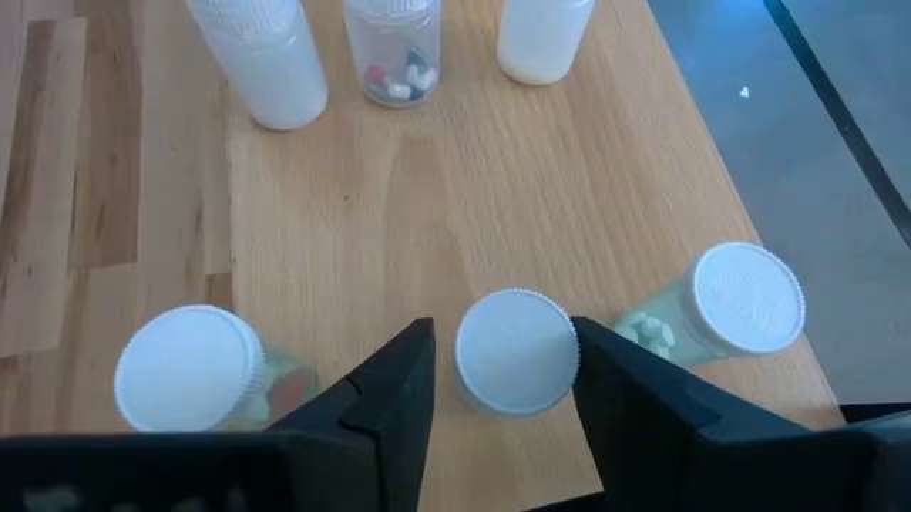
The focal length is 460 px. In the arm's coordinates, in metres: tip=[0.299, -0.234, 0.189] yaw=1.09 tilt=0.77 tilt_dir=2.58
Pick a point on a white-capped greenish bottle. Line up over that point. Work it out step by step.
White-capped greenish bottle: at (515, 350)
Going straight down, the gripper lands at: (509, 334)
Error right in the picture ~ -0.001 m
Error up in the picture ~ -0.006 m
Picture right, in the arm's axes = (cos(yaw), sin(yaw)) = (cos(1.09), sin(1.09)) = (0.462, 0.887)
Picture up, in the arm's axes = (-sin(yaw), cos(yaw)) = (-0.887, 0.462)
Move = error right * picture right + error up * picture up = -0.001 * (0.462, 0.887) + (-0.006) * (-0.887, 0.462) = (0.005, -0.004) m
Target = tip + move = (0.299, -0.234) + (0.005, -0.004) = (0.304, -0.238) m
Length of the move = sqrt(0.005**2 + (-0.004)**2) = 0.006 m
Already lined up (within 0.02 m)? 0.006 < 0.02, so yes
